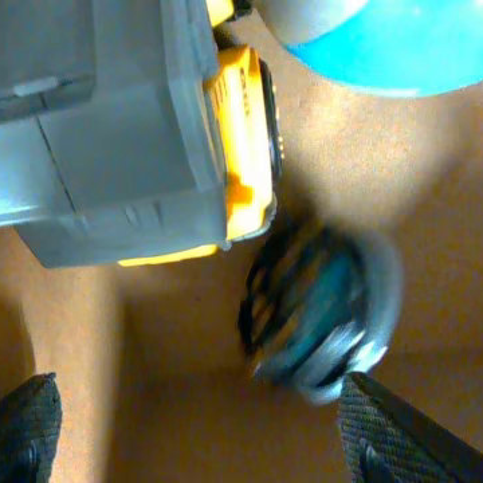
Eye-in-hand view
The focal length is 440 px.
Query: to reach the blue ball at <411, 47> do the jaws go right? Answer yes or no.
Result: yes
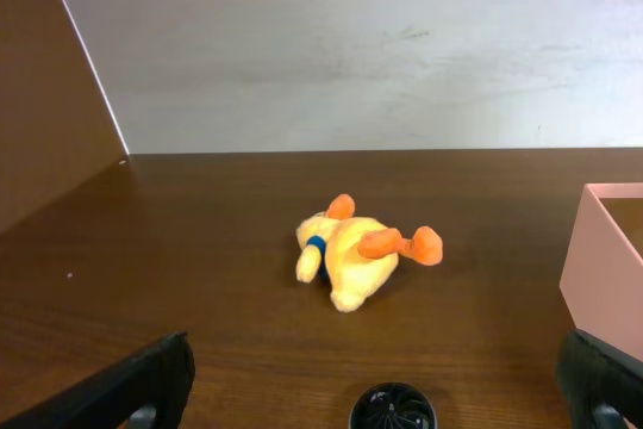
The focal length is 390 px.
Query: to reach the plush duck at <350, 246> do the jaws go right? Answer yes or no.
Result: no
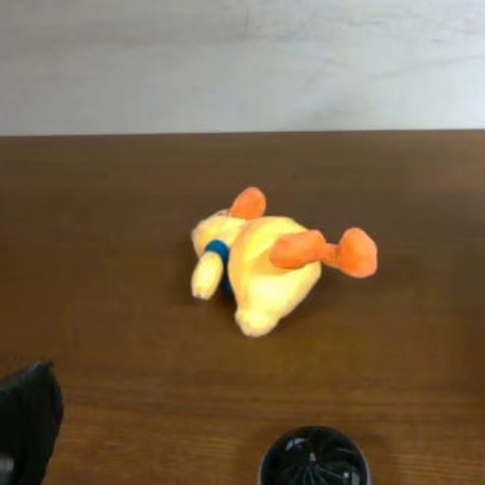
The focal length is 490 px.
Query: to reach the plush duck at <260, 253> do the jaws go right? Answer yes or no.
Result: no
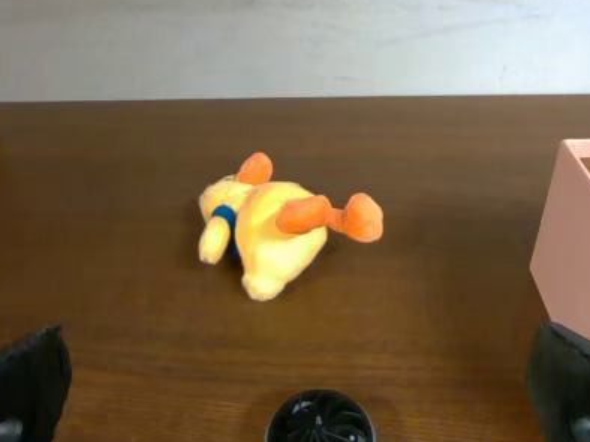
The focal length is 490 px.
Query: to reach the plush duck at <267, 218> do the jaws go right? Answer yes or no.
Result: no
